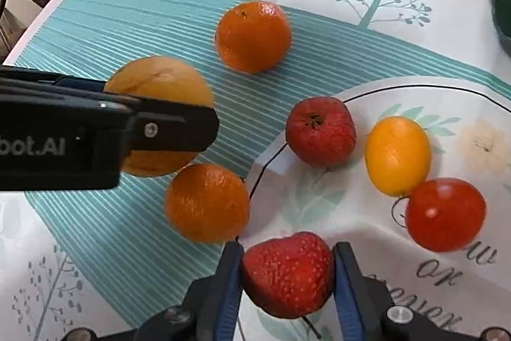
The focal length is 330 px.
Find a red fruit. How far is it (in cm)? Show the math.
Position in the image: (287, 275)
Opposite edges: (244, 288), (334, 266)
Size in pixels = √((334 - 244)² + (288 - 266)²) = 93 px
True size ≈ 3.2 cm
Distance = focal length · true size / size in pixels = 330 · 3.2 / 93 = 11.4 cm
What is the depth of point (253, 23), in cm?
17.2
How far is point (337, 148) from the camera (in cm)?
14.8
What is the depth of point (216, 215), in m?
0.140
